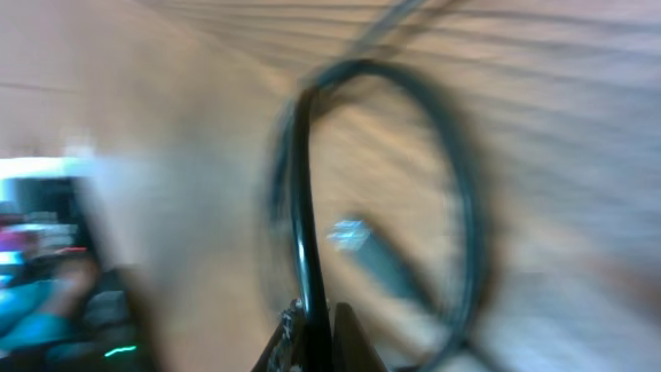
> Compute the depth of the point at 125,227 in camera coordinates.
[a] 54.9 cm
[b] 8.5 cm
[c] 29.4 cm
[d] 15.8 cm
[a]
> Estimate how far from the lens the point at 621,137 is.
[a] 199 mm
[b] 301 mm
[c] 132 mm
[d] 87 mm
[d]
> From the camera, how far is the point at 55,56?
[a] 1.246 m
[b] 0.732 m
[b]
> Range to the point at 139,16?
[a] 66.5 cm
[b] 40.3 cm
[b]
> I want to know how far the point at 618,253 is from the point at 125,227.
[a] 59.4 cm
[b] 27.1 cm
[a]
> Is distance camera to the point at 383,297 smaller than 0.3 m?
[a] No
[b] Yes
[b]
